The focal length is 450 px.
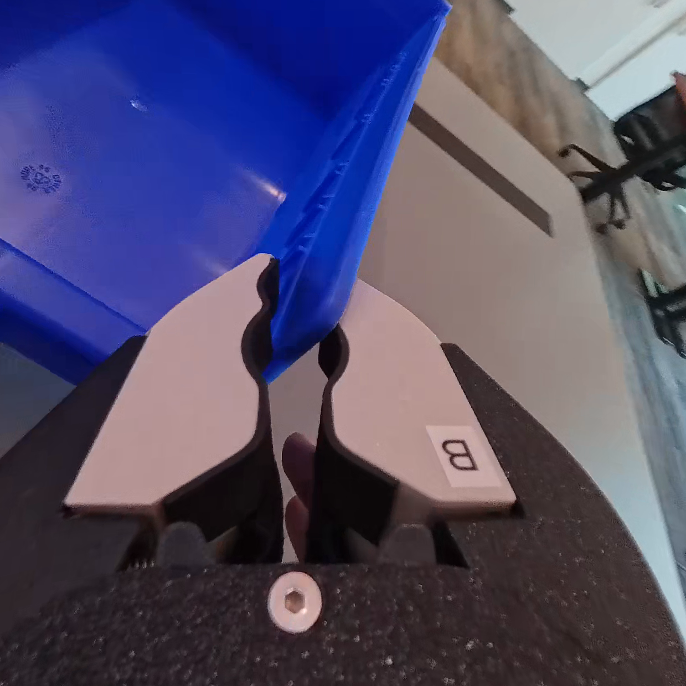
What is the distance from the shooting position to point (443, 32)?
2.719m

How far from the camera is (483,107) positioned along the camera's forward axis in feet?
1.952

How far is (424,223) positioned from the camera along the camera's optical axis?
0.394 meters

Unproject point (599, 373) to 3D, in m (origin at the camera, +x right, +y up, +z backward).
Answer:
(0.259, -0.026, -0.492)

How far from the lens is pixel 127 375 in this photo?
83mm

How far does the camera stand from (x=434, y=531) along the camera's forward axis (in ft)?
0.222

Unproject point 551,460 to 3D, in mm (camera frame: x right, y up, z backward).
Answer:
(32, -18, -77)

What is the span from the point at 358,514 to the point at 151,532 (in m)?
0.032

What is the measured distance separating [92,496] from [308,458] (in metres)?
0.147

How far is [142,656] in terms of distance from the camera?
1.88 inches

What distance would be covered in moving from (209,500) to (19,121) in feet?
0.676

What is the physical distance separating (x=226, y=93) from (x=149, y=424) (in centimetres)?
26.2

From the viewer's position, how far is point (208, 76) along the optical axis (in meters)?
0.261

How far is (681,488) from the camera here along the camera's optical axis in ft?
7.222

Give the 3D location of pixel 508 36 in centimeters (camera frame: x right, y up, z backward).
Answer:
(136.0, 256.6, -358.8)

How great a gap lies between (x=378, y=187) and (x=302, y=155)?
172mm

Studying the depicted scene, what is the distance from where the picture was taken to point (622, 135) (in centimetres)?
274.6
